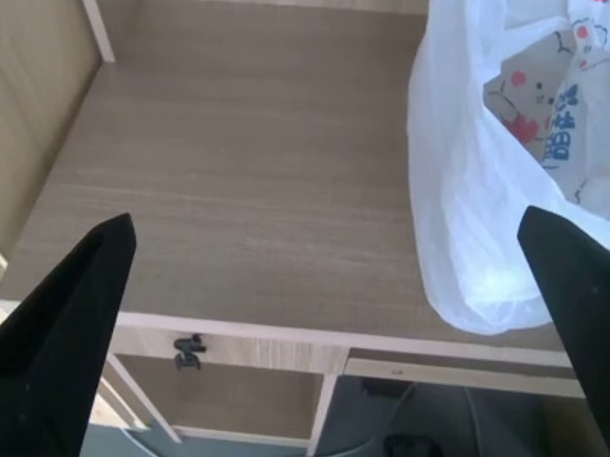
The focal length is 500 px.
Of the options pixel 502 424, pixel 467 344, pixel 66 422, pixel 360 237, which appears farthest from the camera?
pixel 502 424

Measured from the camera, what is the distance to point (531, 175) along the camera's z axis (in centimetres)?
27.0

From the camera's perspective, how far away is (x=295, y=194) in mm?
488

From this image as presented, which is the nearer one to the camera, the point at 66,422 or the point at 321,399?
the point at 66,422

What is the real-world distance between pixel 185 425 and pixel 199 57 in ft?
2.082

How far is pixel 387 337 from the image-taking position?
40.8cm

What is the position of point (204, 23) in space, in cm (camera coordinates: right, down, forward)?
(-13.0, -25.8, 64.3)

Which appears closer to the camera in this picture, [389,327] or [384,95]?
[389,327]

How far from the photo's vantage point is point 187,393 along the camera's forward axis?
917 millimetres

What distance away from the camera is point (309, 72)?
59.7 cm

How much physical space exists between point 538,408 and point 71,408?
3.799 ft

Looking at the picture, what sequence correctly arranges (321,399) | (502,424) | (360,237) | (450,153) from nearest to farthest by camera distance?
(450,153) < (360,237) < (321,399) < (502,424)

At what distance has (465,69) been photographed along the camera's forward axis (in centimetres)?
29.9

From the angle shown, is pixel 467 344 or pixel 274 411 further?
pixel 274 411

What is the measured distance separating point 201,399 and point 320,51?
2.106 feet

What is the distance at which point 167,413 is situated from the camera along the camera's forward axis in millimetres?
843

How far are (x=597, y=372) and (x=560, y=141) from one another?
1.223 ft

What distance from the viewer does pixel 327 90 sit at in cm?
58.0

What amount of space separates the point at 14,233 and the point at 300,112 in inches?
12.38

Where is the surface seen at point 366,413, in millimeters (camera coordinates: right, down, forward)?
(121, 381, 1035)

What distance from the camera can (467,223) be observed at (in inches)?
12.18

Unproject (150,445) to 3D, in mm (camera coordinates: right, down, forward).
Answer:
(-311, 434, 976)

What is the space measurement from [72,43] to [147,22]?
13.6 cm
